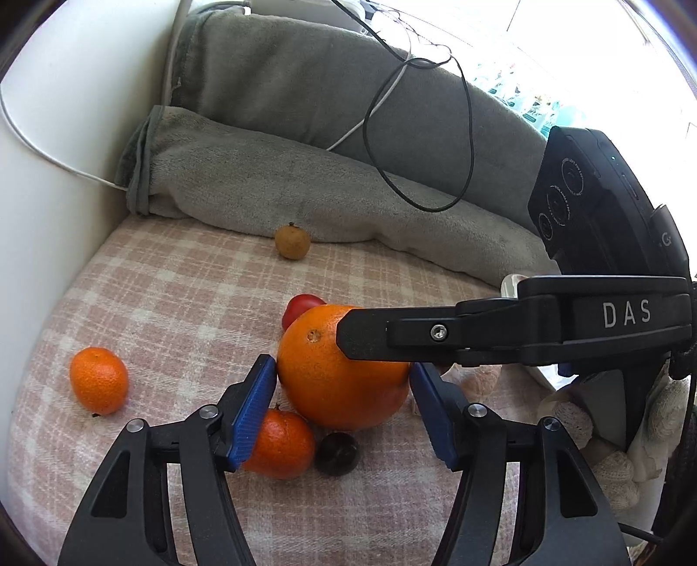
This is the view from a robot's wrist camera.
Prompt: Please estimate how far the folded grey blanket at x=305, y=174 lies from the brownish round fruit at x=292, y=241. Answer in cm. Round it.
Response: 7 cm.

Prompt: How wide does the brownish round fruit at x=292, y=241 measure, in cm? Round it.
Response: 3 cm.

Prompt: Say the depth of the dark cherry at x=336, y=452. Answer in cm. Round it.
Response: 11 cm.

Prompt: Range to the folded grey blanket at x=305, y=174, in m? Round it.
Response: 0.22 m.

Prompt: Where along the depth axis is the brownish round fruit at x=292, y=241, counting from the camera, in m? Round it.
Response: 0.21 m.

